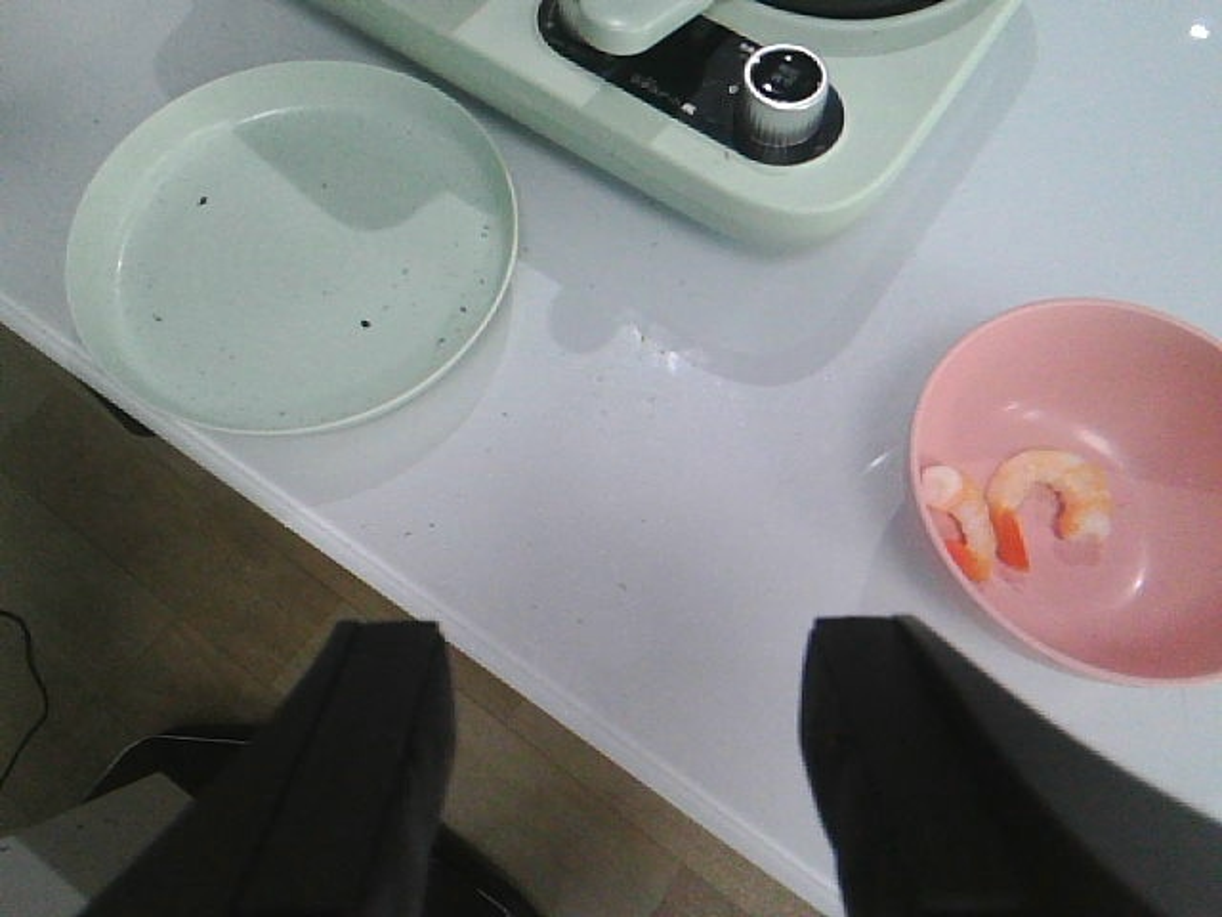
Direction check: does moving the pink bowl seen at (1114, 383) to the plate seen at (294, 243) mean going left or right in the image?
Left.
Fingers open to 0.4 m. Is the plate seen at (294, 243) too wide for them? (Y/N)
N.
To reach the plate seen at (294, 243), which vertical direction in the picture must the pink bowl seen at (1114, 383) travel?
Up.
